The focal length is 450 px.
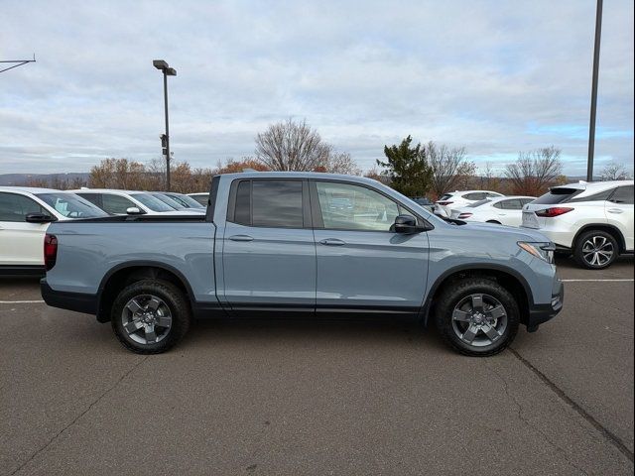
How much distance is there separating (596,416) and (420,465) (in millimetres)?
1509

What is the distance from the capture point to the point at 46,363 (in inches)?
173

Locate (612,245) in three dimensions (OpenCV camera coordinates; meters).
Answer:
(5.50, 0.14, 8.43)

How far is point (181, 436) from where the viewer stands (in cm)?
312

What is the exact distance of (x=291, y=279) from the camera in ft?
14.5

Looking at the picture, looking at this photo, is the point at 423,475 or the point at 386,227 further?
the point at 386,227

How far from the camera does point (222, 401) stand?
11.9 feet

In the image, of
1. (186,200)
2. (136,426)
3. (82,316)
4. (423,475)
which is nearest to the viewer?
(423,475)

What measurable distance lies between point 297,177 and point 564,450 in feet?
10.5

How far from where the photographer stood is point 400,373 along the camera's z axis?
13.5ft

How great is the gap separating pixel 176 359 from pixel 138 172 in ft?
144

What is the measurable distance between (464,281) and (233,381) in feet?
7.81

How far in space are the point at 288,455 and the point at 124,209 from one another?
9.07 m

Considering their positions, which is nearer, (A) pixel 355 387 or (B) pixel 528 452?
(B) pixel 528 452

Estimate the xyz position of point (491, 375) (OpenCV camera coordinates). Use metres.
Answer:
(1.56, 1.23, 4.07)

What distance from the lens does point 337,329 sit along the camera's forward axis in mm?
5344

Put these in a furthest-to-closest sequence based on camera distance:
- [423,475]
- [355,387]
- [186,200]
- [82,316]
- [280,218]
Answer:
[186,200] > [82,316] > [280,218] > [355,387] > [423,475]

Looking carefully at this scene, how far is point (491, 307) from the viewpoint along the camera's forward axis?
4.43 m

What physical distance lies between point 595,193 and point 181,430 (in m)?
8.35

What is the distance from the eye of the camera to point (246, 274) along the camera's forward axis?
14.5ft

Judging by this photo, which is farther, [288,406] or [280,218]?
[280,218]

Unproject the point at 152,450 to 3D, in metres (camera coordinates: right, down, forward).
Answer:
(-1.08, 1.39, 2.96)

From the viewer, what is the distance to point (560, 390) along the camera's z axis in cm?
377
